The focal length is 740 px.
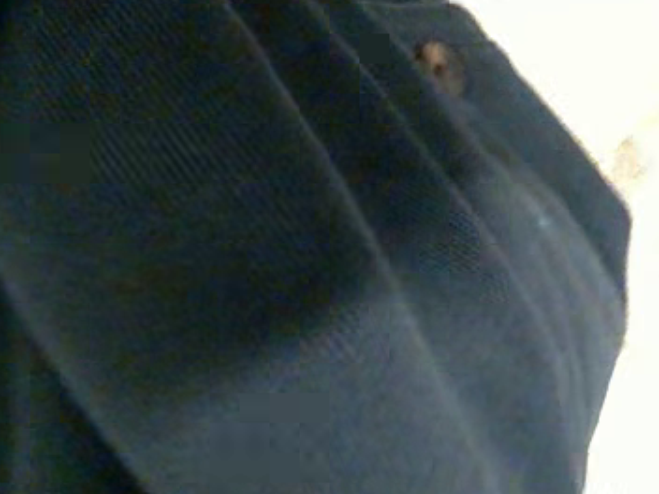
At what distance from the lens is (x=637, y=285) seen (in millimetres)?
615

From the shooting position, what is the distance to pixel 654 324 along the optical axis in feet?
1.997

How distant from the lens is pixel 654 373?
607mm

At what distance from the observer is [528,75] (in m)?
0.670

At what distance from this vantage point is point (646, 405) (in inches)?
23.91

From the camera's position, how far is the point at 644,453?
60.7 cm

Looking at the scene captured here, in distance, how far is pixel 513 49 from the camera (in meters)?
0.678

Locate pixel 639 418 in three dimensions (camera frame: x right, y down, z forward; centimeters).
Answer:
(25.3, 13.9, 61.0)

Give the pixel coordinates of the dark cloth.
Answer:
[294,326]

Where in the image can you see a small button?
(435, 60)

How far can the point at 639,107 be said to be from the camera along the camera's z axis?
0.622 meters
